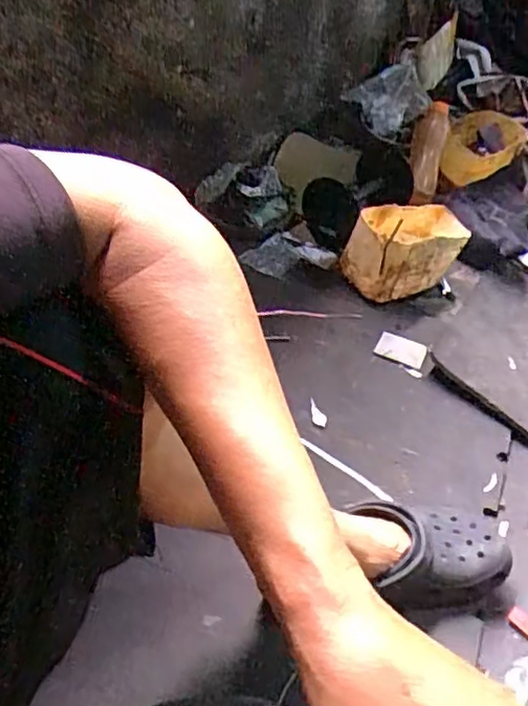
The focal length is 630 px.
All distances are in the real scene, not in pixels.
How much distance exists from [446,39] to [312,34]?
49.1cm

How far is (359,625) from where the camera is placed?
0.239 metres

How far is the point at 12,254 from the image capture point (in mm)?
276

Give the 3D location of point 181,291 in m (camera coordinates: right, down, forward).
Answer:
(-0.039, -0.029, 0.297)

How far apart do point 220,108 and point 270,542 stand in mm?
904

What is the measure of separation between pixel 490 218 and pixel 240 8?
0.569 metres

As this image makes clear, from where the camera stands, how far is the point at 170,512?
0.445 m

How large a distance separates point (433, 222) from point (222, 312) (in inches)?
33.70

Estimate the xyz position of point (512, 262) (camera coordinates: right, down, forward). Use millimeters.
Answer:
(442, -160, 1118)

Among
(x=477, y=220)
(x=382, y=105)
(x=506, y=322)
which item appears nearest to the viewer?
(x=506, y=322)

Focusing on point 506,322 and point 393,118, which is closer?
point 506,322

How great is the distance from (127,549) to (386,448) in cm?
48.0

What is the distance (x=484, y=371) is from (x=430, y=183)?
482 mm

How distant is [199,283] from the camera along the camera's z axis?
299 millimetres

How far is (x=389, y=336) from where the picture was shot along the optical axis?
950 millimetres

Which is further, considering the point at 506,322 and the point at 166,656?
the point at 506,322

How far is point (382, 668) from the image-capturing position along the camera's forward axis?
0.755ft

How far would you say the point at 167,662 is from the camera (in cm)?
62.1

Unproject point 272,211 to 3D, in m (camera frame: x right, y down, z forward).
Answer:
(0.015, -0.241, 1.068)

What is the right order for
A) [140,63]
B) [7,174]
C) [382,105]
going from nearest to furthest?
[7,174], [140,63], [382,105]

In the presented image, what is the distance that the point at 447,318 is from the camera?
1.032 meters

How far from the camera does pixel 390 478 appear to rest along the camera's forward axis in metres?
0.799

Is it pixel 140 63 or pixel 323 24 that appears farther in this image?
pixel 323 24
